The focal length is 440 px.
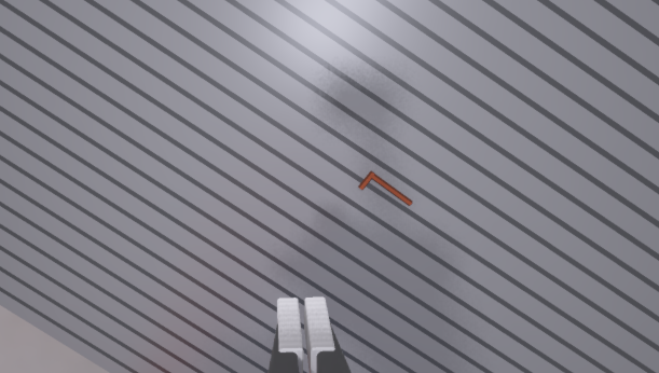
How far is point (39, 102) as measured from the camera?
1.087 feet

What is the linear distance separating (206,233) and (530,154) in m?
0.257

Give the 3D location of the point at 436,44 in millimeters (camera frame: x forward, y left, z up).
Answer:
(318, -74, 101)

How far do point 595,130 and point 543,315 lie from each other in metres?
0.150

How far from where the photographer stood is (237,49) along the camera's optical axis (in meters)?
0.319

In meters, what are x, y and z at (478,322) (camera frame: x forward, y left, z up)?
(0.381, -0.119, -0.110)

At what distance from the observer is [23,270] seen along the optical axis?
1.228 ft

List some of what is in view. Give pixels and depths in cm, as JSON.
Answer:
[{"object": "hex key", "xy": [384, 185], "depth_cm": 34.4}]

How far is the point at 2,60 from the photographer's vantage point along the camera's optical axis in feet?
1.056

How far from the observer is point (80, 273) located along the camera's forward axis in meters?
0.374

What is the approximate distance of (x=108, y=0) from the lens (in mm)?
309

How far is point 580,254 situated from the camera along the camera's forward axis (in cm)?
36.3

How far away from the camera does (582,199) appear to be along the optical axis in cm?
35.0
